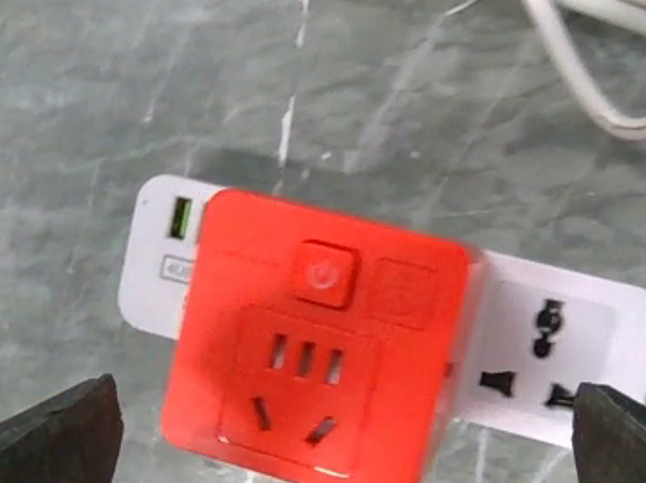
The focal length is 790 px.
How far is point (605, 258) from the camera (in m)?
0.242
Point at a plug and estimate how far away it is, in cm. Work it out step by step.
Position in the image: (327, 310)
Opposite edges: (181, 315), (450, 384)
Size in the image = √((450 − 181)² + (384 − 315)²) = 278 px
Actual size ≈ 6.0 cm
Depth = focal length × actual size / size in the image = 790 × 6.0 / 278 = 17.1 cm
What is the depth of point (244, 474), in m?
0.270
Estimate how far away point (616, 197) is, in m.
0.240
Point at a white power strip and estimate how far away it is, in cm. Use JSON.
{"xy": [567, 328], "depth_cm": 21.6}
